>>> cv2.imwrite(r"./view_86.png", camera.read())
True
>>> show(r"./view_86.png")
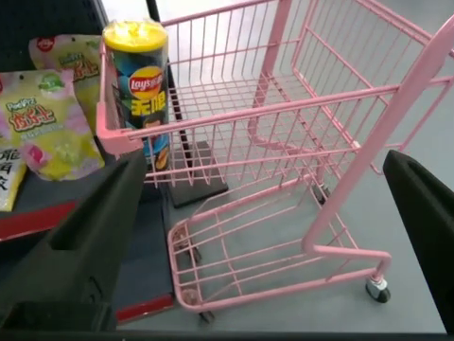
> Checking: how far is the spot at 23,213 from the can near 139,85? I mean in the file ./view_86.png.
38.8 centimeters
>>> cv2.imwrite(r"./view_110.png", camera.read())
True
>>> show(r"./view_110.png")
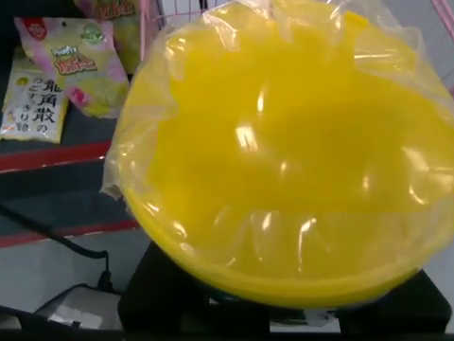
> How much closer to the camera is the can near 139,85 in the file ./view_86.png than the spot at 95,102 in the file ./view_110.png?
27.9 centimeters
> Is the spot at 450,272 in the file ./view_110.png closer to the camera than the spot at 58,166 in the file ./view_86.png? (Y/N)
N
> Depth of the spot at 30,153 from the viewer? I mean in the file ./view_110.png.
66.4 centimeters
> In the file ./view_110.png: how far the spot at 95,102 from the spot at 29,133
15.2 centimeters
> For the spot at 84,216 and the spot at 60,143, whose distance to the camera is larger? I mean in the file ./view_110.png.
the spot at 84,216
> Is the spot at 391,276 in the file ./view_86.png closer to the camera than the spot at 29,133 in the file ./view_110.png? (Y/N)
N
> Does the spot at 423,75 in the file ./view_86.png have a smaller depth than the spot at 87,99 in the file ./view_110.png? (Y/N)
Y
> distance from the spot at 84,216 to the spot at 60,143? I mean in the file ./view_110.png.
42.1 centimeters
